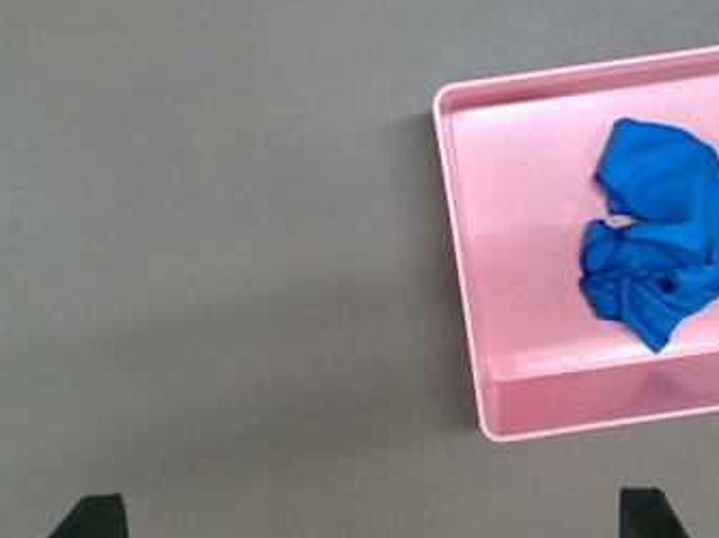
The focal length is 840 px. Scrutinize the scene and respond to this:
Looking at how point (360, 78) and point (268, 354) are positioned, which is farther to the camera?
point (268, 354)

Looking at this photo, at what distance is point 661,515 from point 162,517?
632 mm

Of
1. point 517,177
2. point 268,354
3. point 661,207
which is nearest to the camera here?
point 661,207

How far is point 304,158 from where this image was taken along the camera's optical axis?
0.649 metres

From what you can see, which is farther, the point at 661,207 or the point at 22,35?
the point at 22,35

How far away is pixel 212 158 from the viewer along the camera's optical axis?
657mm

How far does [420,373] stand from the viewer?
667mm

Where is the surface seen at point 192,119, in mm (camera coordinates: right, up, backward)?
(-129, 117, -654)

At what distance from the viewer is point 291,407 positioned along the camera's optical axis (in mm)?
683

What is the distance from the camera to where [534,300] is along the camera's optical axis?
64.8 cm

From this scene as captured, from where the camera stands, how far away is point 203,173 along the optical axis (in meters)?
0.660

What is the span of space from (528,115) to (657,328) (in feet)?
0.621

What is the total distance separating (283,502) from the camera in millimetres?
697

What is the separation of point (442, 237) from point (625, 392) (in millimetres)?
179

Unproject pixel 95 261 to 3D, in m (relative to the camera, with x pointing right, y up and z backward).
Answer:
(-0.208, 0.007, -0.681)

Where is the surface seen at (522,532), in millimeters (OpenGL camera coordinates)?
(132, -212, -680)

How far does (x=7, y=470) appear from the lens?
2.355 ft

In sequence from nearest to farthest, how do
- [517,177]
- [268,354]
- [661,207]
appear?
[661,207]
[517,177]
[268,354]

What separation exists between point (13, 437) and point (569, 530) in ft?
1.498

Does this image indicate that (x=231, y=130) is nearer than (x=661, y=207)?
No

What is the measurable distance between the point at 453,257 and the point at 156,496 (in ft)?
1.022

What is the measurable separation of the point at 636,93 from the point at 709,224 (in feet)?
0.375

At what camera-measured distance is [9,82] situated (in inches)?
26.20
